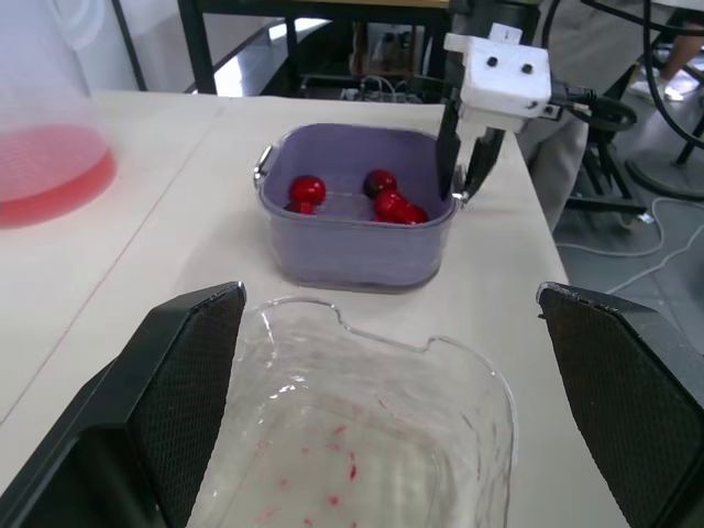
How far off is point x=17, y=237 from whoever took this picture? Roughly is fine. 15 in.
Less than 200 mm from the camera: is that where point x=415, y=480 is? No.
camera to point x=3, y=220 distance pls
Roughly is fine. 15 in.
